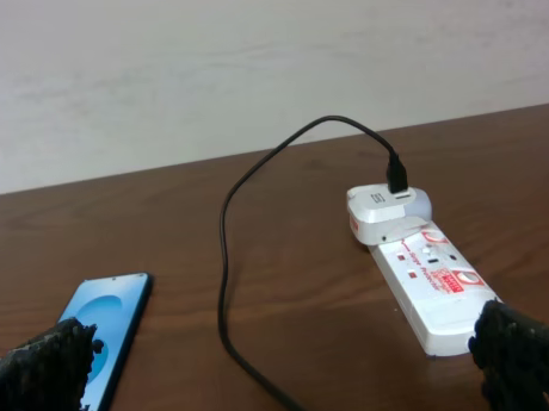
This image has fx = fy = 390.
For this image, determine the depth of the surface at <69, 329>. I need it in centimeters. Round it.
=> 9 centimeters
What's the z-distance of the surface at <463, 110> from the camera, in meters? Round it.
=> 0.61 meters
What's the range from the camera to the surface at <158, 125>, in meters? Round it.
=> 0.58 meters
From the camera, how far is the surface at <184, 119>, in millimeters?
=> 579 millimeters
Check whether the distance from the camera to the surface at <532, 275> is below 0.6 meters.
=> yep
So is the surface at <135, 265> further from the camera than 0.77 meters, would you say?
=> nope
